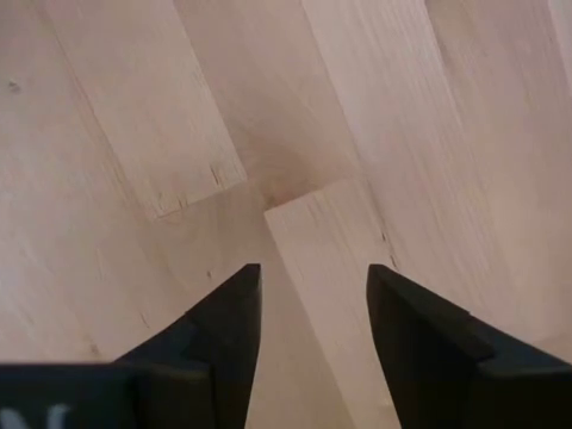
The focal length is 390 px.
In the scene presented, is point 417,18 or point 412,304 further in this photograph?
point 417,18

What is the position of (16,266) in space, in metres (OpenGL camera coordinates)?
(-0.117, -0.022, -0.165)

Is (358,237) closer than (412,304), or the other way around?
(412,304)

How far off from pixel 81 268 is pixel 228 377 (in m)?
0.132

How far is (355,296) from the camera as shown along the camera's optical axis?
17.6 cm

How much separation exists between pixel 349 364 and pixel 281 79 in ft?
0.432

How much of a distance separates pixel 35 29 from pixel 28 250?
90 millimetres

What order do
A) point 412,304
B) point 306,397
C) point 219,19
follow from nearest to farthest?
point 412,304 → point 219,19 → point 306,397

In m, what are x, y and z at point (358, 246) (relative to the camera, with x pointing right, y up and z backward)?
(0.032, -0.014, -0.171)

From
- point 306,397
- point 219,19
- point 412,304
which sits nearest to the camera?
point 412,304

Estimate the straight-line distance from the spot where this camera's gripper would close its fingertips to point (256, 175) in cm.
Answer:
6.8

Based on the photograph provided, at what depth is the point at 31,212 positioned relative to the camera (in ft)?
0.529

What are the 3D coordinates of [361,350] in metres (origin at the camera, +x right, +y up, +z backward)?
(0.035, -0.064, -0.181)

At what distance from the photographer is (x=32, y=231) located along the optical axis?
16.3cm

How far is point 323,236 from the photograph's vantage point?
0.170m

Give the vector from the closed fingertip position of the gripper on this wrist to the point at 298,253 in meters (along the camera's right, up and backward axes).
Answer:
(-0.005, 0.002, -0.061)

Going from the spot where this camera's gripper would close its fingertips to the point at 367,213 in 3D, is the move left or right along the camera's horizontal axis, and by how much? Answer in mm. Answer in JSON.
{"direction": "right", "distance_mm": 25}

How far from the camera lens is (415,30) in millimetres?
156

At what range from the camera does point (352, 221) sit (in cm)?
16.9

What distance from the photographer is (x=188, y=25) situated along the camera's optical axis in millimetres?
152

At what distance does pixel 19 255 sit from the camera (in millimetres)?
164

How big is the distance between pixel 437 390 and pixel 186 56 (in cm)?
14.4

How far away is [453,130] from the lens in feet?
0.538

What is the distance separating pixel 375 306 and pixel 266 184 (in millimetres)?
82

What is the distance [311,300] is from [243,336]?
107 millimetres

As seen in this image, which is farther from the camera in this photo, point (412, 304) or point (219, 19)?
point (219, 19)

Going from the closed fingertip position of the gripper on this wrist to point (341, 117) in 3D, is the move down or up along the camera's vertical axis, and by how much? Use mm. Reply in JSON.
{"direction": "up", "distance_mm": 59}
